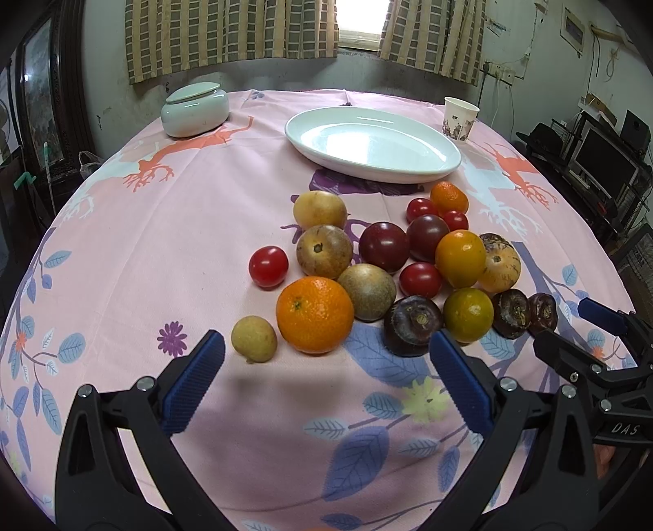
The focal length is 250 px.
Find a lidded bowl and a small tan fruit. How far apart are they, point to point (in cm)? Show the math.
Lidded bowl: pixel (194, 110), depth ≈ 33.2 cm
Small tan fruit: pixel (253, 339), depth ≈ 13.3 cm
Gap across the image ≈ 35.3 cm
Depth gap = 33.2 - 13.3 = 19.9 cm
Distance = sqrt(gap across the image^2 + depth gap^2) = sqrt(35.3^2 + 19.9^2) = 40.5 cm
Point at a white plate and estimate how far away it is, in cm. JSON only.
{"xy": [424, 172], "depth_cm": 24.1}
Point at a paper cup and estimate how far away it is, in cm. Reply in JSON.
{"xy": [460, 119], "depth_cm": 36.3}
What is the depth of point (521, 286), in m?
0.193
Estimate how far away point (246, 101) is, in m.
0.479
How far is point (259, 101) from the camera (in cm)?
48.1
